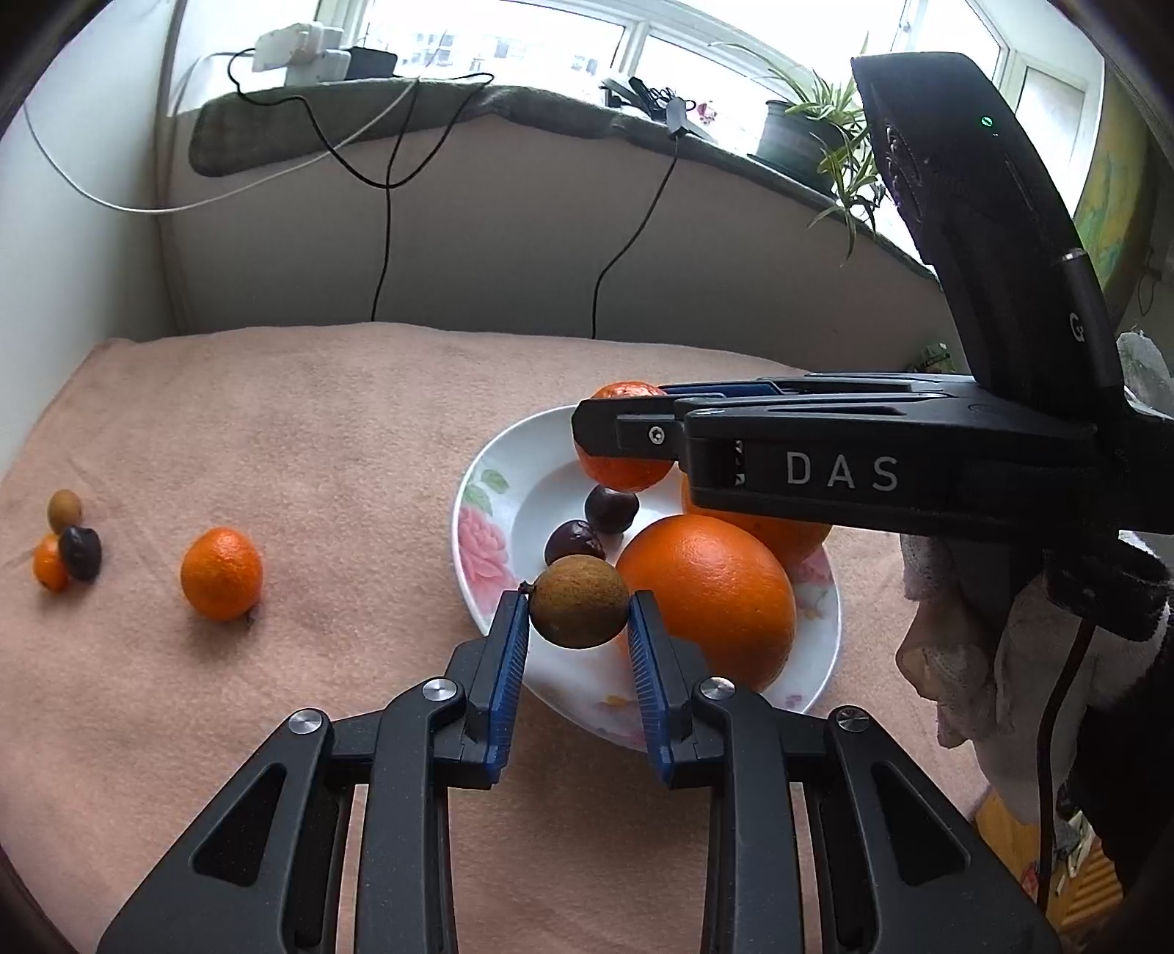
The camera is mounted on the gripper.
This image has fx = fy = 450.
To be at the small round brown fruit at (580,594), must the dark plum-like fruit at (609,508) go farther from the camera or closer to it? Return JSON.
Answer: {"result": "closer"}
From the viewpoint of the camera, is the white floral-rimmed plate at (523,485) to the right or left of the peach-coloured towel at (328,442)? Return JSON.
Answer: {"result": "right"}
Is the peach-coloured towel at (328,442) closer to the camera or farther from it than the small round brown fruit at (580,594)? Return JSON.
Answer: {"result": "farther"}
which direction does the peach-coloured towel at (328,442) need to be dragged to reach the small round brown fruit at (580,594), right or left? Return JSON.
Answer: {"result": "right"}
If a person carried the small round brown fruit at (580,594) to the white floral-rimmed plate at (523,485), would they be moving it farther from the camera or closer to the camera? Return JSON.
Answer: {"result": "farther"}
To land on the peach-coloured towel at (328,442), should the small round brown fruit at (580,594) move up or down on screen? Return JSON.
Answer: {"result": "up"}
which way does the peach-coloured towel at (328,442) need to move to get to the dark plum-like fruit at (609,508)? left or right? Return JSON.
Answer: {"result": "right"}
